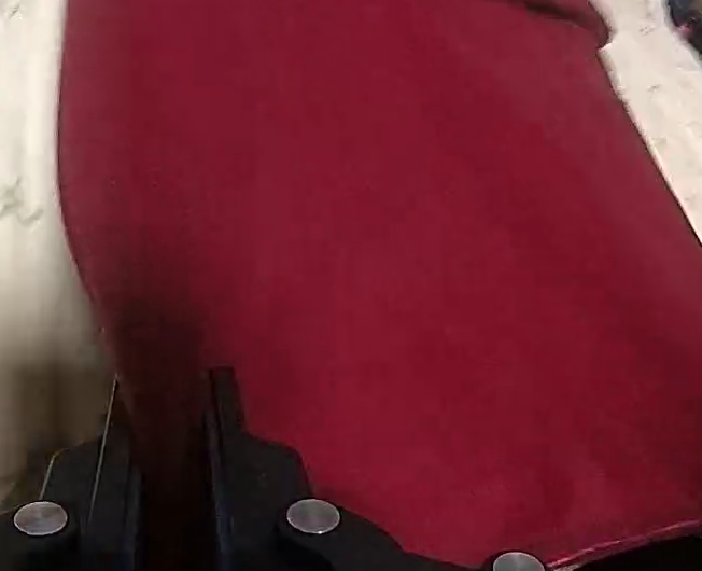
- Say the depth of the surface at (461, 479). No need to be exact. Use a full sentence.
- Looking through the camera, the surface at (461, 479) is about 20 centimetres away.
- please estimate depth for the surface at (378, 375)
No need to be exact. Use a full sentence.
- In camera coordinates, the surface at (378, 375) has a depth of 20 centimetres.
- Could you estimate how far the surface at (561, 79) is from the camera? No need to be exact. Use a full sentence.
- From the look of it, the surface at (561, 79) is 35 centimetres from the camera.
